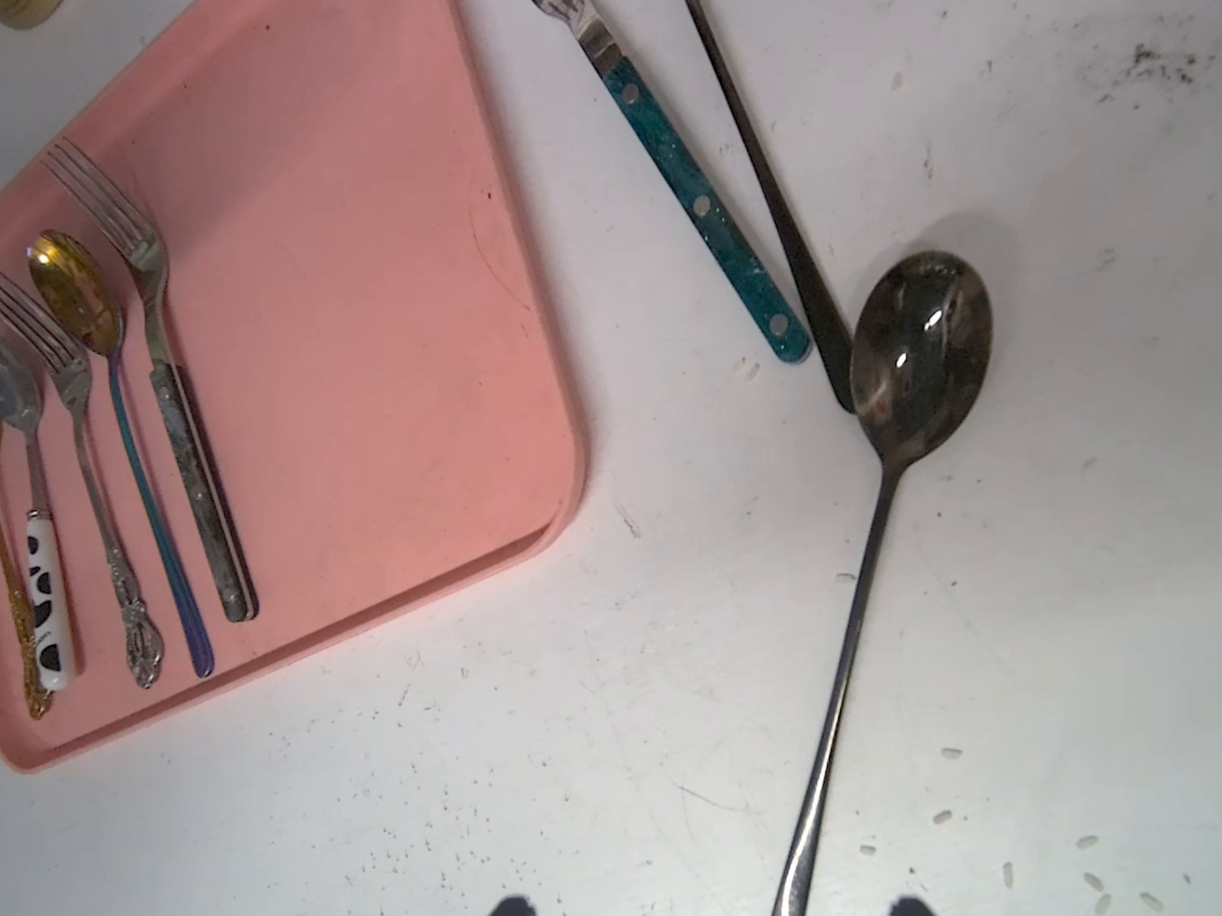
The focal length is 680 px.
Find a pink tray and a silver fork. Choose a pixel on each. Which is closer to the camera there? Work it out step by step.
Pink tray: at (295, 132), depth ≈ 29.1 cm
Silver fork: at (7, 299), depth ≈ 34.4 cm
Depths: 29.1 < 34.4
Closer to the camera: pink tray
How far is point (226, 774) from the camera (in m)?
0.315
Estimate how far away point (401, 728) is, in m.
0.279
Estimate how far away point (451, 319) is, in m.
0.265
